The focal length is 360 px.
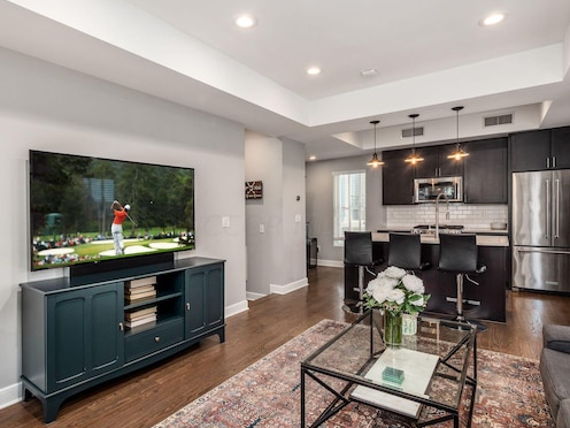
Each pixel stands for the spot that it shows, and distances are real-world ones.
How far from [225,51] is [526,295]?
5.45 meters

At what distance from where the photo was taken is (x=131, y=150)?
333 cm

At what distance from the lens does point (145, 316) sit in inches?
118

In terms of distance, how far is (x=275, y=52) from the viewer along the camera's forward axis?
11.1ft

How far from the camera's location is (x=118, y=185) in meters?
3.06

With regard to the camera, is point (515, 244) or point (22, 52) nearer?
point (22, 52)

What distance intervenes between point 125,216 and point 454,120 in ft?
17.6

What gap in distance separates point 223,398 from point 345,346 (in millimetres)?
960

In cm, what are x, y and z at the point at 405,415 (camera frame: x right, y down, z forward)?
(69, 116, 204)

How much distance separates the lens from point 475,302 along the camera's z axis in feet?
14.3

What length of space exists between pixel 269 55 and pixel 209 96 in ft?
2.27

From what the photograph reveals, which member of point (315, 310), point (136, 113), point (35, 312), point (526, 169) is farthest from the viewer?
point (526, 169)

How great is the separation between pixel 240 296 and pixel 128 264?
6.10 feet

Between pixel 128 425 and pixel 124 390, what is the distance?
1.58ft

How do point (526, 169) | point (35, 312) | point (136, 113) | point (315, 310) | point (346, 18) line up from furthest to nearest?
point (526, 169)
point (315, 310)
point (136, 113)
point (346, 18)
point (35, 312)

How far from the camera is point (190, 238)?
3.81 m

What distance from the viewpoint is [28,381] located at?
2.42 m

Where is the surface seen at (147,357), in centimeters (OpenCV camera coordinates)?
(-112, 117, 286)

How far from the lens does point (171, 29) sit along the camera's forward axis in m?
2.90

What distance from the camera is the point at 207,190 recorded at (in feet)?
13.7

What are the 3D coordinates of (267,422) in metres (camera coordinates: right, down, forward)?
(-0.11, 1.32, 2.22)

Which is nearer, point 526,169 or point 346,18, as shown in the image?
point 346,18

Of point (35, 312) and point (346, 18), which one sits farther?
point (346, 18)
